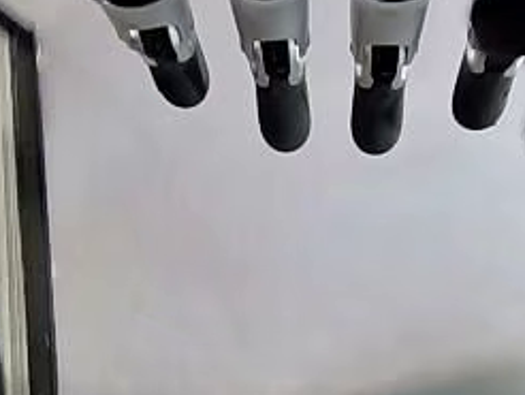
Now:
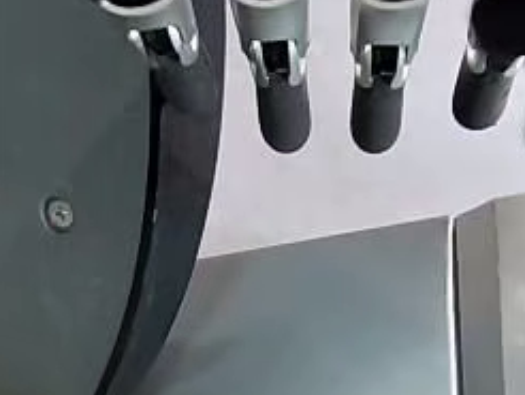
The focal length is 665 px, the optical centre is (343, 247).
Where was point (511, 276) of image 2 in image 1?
out of view
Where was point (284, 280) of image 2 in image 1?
out of view
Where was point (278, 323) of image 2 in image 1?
out of view
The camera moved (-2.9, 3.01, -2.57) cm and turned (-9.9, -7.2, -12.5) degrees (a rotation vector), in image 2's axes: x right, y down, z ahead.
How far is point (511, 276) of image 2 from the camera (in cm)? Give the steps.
In image 1: out of view, so can't triangulate
Depth ≈ 23.6 cm
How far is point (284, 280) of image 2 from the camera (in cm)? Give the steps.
In image 1: out of view, so can't triangulate
Depth ≈ 26.8 cm
